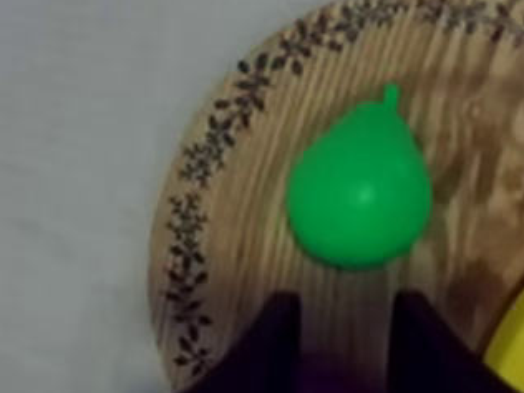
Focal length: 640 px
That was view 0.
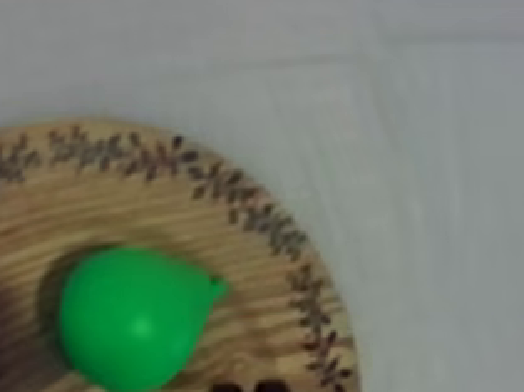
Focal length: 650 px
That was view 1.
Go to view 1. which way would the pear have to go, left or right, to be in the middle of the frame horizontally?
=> right
